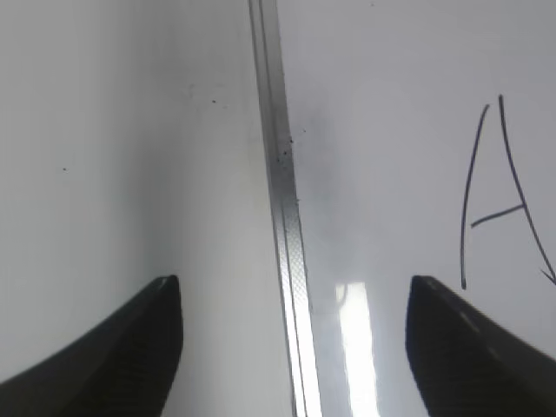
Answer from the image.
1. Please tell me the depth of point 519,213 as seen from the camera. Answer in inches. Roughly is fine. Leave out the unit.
12
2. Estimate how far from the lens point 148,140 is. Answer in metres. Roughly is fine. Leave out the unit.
0.30
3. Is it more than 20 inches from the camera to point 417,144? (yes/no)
no
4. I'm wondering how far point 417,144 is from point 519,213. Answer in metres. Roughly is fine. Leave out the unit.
0.08
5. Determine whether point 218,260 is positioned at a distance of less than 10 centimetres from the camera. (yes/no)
no
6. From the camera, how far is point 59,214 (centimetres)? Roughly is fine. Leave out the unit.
30
